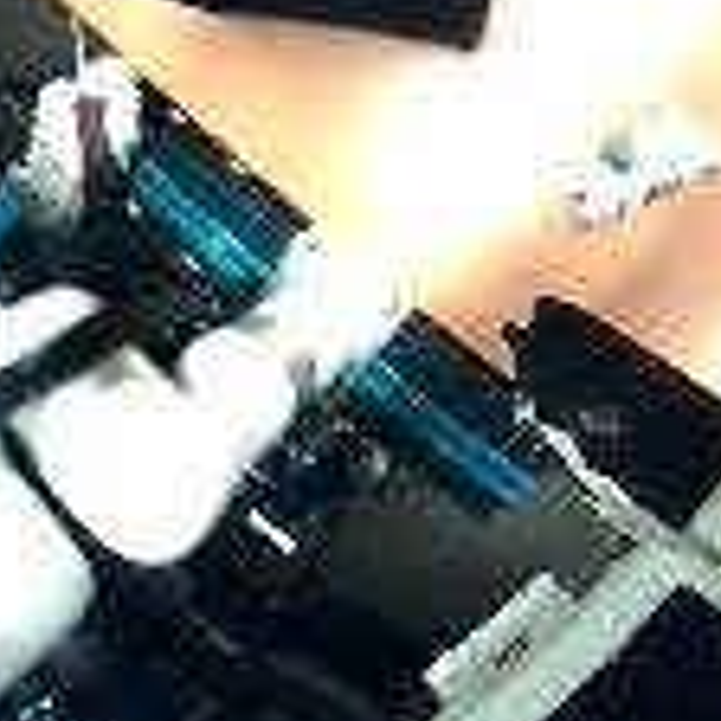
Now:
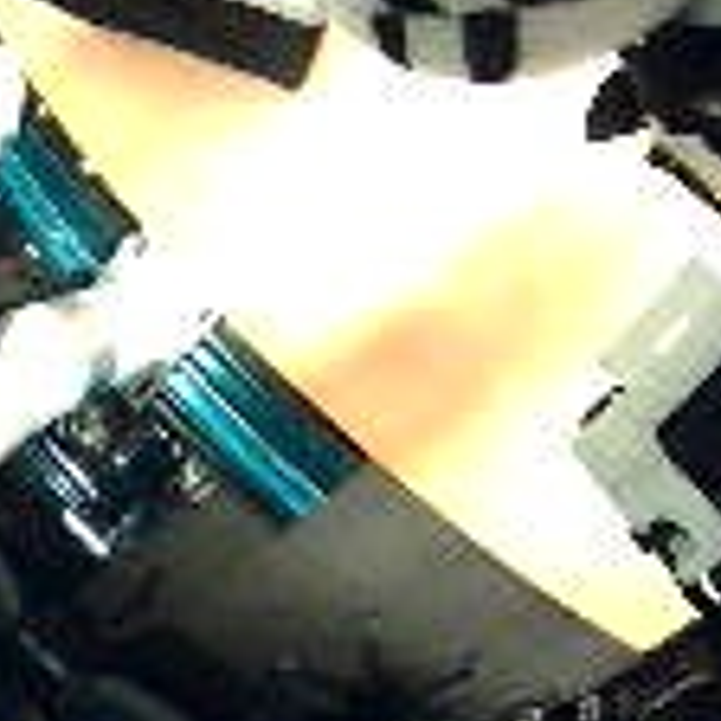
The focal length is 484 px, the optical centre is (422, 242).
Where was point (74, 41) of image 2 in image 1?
[201, 33]
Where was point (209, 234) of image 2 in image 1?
[393, 217]
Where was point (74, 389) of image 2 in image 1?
[278, 415]
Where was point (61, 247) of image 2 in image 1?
[222, 255]
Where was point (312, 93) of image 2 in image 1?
[490, 50]
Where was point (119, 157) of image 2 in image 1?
[275, 150]
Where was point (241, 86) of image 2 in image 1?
[407, 54]
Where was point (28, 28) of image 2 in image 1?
[145, 27]
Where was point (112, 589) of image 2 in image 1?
[291, 570]
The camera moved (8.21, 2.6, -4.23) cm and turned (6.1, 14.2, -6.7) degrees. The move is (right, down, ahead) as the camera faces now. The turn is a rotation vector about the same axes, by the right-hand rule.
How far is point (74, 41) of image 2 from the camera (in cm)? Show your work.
In image 1: (201, 33)
Lens distortion: too large to triangulate
Estimated depth ~ 46.6 cm
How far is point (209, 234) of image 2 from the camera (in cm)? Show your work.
In image 1: (393, 217)
Lens distortion: too large to triangulate
Estimated depth ~ 47.7 cm
